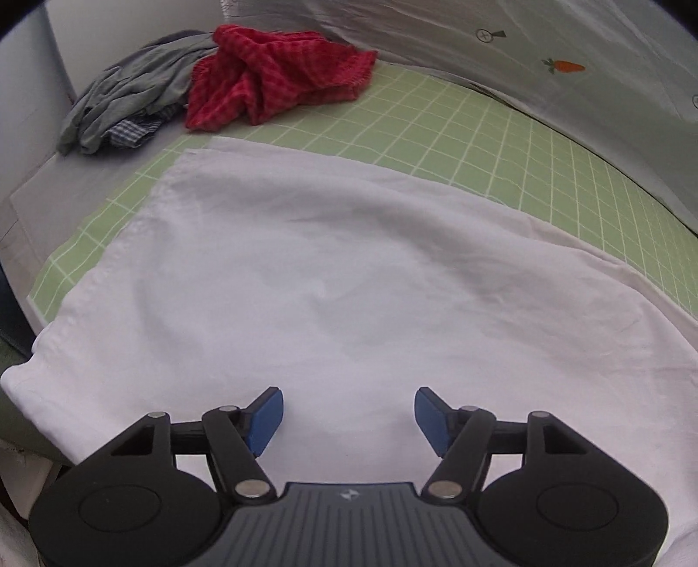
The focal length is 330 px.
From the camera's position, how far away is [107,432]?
15.3 centimetres

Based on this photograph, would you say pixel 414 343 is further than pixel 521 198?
No

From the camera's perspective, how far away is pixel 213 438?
0.080 meters

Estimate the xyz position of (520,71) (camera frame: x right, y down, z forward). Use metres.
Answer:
(0.297, -0.426, 0.380)

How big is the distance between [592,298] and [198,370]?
10.70 inches

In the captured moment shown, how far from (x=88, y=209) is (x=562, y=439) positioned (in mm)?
431

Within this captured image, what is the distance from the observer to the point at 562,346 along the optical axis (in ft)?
0.609

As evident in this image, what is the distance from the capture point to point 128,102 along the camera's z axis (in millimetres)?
283

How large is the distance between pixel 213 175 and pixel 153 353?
0.522 feet

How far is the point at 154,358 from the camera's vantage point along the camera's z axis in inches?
7.20

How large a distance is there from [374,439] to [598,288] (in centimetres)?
19.9

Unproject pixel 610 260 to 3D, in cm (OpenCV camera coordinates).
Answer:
(25.6, -5.8, 23.8)

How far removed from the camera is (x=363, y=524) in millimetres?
52

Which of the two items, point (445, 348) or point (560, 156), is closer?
point (445, 348)

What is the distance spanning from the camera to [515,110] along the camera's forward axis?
1.404 feet

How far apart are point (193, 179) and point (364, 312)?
0.653 ft

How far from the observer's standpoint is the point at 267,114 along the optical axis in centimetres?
33.2

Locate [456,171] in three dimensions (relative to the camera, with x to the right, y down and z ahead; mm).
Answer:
(114, -156, 305)

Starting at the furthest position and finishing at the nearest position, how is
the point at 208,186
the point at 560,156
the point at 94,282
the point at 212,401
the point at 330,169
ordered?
the point at 560,156
the point at 330,169
the point at 208,186
the point at 94,282
the point at 212,401

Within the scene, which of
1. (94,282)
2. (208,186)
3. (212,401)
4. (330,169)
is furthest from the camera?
(330,169)

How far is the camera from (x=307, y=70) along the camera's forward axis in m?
0.300

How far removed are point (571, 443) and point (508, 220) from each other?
20.2cm

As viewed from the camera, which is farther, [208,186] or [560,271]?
[208,186]
